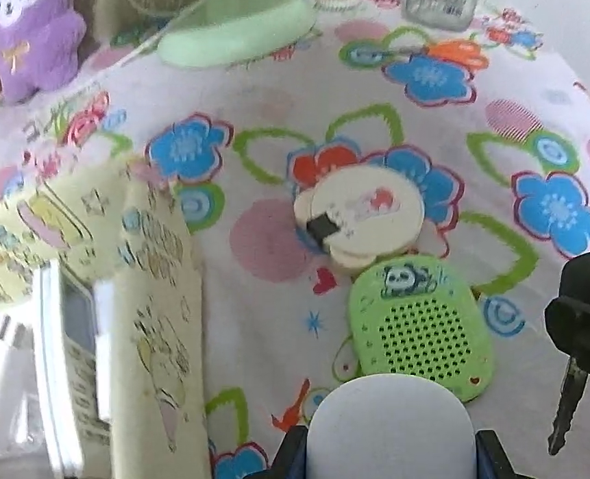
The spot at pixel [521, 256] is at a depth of 24.3 cm.
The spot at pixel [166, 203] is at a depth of 20.1 cm.
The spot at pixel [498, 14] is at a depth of 44.0 cm.
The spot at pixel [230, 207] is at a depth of 28.7 cm.
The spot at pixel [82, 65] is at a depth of 45.5 cm.
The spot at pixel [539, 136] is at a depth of 30.7 cm.
